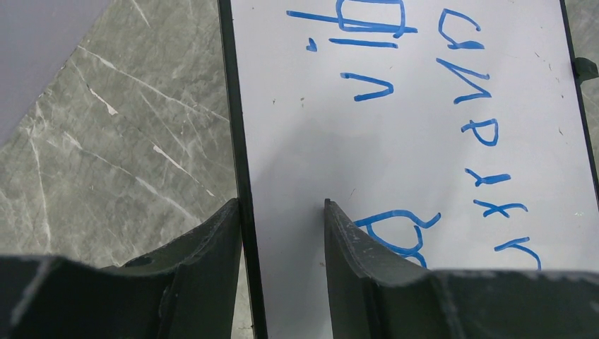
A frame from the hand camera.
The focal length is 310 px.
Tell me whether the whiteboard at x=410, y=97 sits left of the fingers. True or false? false
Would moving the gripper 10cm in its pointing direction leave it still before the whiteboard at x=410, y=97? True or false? false
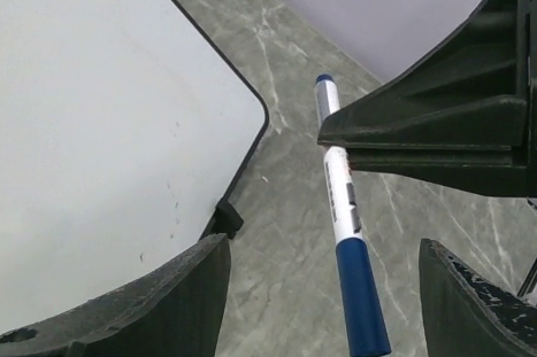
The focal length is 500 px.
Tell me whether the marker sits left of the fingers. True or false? false
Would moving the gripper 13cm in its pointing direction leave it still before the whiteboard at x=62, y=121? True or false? true
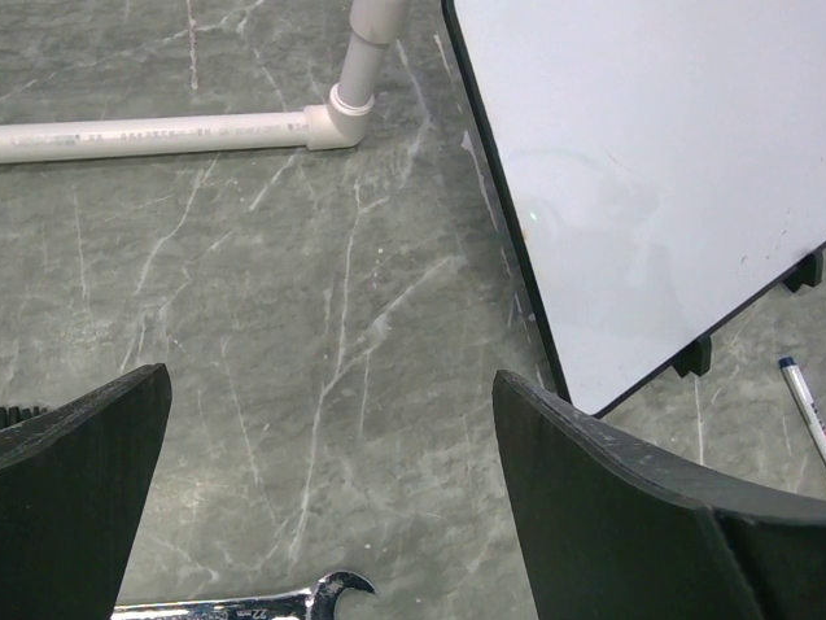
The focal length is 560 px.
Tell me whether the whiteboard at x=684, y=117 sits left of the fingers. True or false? false
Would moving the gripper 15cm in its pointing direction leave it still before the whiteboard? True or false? true
